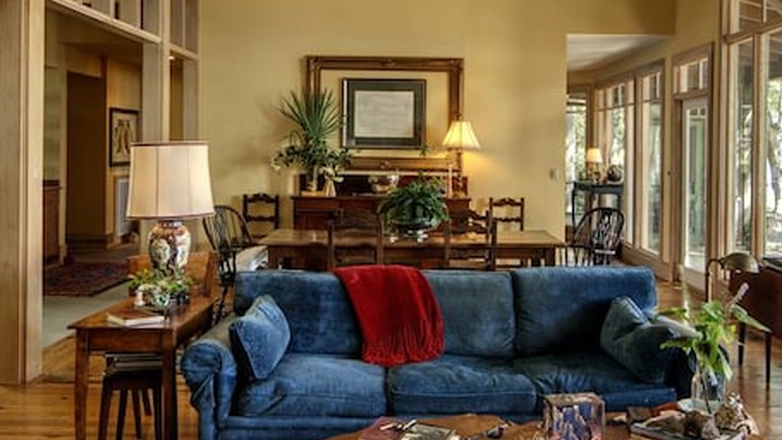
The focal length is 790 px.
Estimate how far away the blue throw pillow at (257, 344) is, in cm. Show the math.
Opposite edges: (245, 310), (277, 367)
Physical size ~ 27.5 cm
Size in the image = sqrt((277 - 245)**2 + (367 - 310)**2) = 65 px
Distance = focal length * physical size / size in the image = 790 * 27.5 / 65 = 334.2 cm
